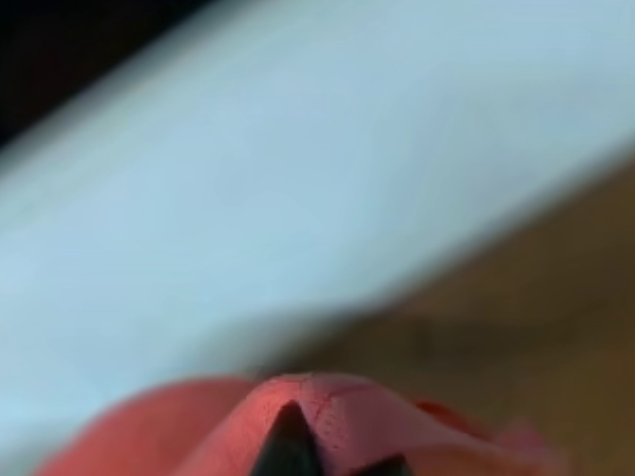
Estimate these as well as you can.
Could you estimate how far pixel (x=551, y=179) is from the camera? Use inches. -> It's roughly 28.3in from the lens.
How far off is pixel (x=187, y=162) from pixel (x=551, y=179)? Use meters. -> About 0.378m apart.
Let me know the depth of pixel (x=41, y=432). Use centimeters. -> Its depth is about 77.0cm.
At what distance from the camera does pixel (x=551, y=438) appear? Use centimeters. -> About 63.5cm from the camera.
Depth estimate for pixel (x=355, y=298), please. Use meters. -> Approximately 0.757m.
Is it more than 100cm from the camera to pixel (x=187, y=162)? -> No.
